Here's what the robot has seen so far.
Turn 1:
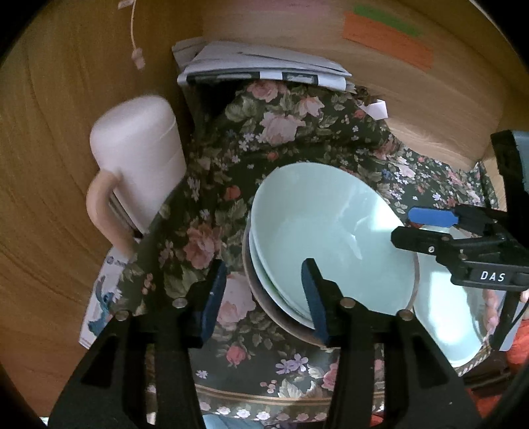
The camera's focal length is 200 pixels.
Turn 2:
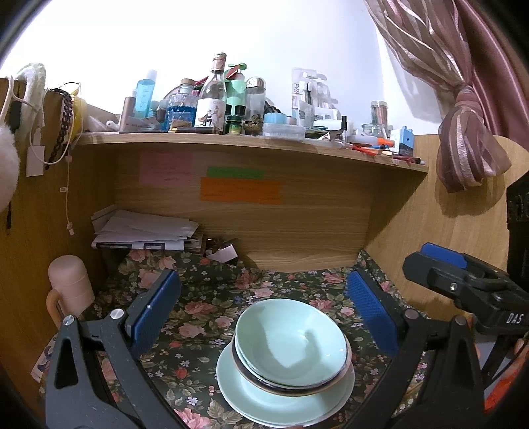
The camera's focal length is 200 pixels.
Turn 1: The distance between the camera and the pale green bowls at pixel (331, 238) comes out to 17.1cm.
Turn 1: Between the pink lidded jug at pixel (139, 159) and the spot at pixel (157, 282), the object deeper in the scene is the spot at pixel (157, 282).
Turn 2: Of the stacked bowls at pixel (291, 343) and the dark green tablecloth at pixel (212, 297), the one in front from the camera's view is the stacked bowls.
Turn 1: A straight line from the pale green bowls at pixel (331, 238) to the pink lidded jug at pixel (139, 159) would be 17.0cm long.
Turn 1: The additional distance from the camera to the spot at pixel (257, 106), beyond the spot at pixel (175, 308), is 16.4cm.
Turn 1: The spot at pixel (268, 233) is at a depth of 14.5cm.
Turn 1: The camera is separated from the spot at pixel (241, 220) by 22.5cm.
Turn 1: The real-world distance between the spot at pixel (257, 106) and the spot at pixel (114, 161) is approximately 18.3cm.
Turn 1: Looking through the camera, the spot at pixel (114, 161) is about 11.7cm away.
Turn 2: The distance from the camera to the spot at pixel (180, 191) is 49.2cm.
